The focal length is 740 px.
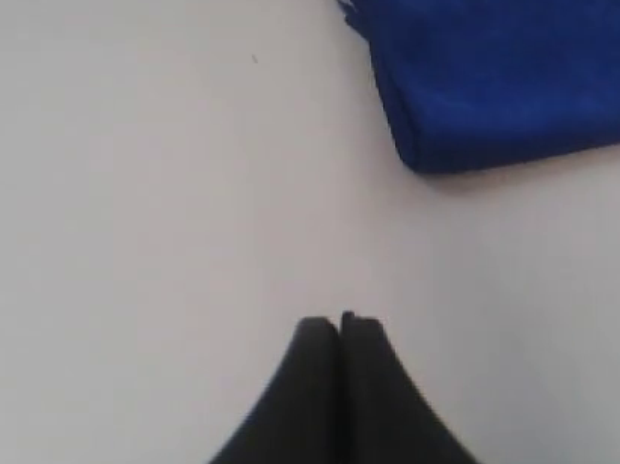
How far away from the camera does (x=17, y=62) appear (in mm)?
391

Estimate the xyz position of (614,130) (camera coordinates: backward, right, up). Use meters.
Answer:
(-0.398, 0.165, 0.055)

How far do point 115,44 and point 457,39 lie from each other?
18.9 cm

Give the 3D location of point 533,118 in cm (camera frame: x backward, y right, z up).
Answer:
(-38.8, 11.8, 6.0)

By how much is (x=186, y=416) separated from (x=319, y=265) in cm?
9.2

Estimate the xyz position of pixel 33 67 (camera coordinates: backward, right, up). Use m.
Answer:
(-0.392, -0.145, 0.087)

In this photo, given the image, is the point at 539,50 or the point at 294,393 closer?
the point at 294,393

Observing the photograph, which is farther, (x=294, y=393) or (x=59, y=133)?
(x=59, y=133)

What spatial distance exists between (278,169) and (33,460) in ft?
0.562

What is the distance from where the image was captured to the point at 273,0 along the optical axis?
0.424 m

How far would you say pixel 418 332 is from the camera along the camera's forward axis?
35.8 centimetres

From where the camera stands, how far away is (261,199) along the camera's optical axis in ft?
1.235

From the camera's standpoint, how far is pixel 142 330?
0.345 meters

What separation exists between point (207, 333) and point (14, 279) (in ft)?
0.301

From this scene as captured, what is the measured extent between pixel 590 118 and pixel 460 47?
3.13 inches

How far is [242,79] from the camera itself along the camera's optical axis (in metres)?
0.402

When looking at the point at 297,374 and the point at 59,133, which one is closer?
the point at 297,374

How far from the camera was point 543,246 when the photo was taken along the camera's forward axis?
15.04 inches

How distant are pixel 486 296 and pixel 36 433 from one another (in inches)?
8.36

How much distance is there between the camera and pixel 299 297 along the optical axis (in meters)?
0.359

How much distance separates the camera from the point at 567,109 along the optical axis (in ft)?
1.289
